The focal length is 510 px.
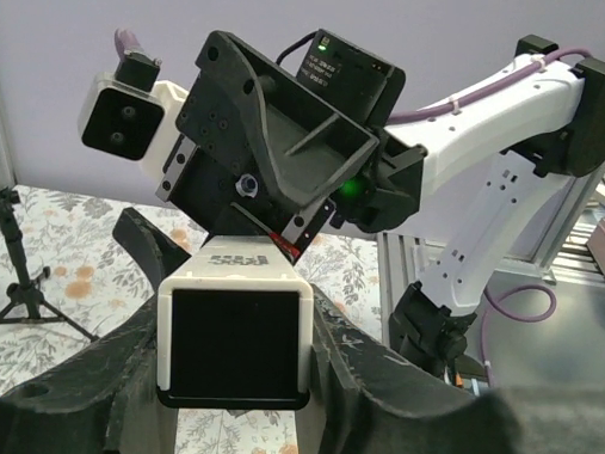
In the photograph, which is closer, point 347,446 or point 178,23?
point 347,446

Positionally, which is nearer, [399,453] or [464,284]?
[399,453]

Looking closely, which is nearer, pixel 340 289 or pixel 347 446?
pixel 347 446

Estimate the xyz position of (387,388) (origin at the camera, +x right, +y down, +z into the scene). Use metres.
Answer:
(0.012, 0.023, 0.075)

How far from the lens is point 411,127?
424 millimetres

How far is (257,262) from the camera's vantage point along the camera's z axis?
0.126 meters

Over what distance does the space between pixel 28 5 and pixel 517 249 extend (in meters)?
0.941

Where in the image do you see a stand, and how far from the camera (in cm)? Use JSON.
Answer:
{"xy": [22, 256], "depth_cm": 62.1}

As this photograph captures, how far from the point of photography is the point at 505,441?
0.126ft

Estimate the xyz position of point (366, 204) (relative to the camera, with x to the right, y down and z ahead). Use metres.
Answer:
(0.045, -0.016, 0.374)

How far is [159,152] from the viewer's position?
0.313 metres

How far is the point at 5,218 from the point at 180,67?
38.3 cm

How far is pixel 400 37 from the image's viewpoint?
0.778m

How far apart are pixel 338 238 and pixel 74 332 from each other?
0.485 metres

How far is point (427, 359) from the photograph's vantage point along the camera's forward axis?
66.0 centimetres

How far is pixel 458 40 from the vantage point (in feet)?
2.543

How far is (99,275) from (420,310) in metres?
0.492

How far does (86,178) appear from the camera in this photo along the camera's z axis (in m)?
0.965
